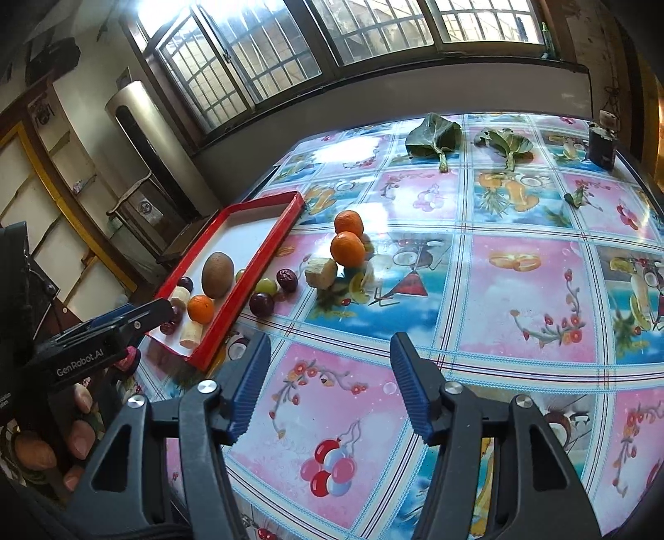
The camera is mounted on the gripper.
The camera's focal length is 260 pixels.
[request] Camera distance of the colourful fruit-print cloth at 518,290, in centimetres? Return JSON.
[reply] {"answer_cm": 16.6}
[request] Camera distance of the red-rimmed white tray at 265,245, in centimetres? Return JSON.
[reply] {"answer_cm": 30.9}
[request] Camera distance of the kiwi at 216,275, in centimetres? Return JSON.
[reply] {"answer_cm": 29.6}
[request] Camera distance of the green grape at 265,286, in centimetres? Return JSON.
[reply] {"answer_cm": 27.1}
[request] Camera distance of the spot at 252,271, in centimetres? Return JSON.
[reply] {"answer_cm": 29.3}
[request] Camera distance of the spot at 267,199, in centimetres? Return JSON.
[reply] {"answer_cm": 41.4}
